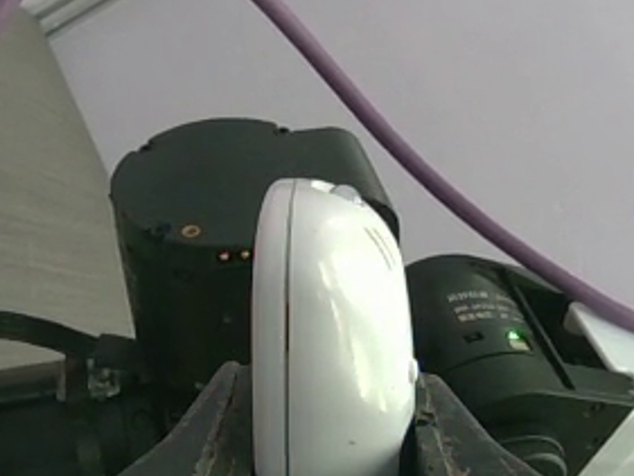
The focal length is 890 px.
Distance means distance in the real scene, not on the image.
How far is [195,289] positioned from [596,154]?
2.352ft

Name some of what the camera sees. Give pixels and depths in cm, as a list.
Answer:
- remote [337, 301]: 10.4 cm

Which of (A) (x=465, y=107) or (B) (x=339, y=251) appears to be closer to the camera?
(B) (x=339, y=251)

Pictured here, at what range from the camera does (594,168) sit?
850 mm

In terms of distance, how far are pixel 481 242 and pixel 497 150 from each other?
94mm

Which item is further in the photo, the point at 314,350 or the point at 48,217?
the point at 48,217

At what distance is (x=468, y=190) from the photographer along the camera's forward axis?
0.873 metres

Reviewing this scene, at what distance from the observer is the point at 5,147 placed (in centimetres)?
70.2

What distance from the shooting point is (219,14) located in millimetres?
962

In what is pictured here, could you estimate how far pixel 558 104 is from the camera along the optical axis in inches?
34.21

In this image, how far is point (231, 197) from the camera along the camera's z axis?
0.211 m

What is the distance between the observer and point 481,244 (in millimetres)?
858

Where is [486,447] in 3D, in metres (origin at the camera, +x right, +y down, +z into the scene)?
(0.020, 0.025, 0.102)

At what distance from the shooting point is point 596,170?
849mm

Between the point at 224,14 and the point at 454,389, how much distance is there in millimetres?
769

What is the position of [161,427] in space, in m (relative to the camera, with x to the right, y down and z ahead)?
(-0.044, 0.054, 0.250)

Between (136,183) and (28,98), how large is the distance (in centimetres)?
63.6

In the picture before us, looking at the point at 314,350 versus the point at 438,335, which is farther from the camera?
the point at 438,335
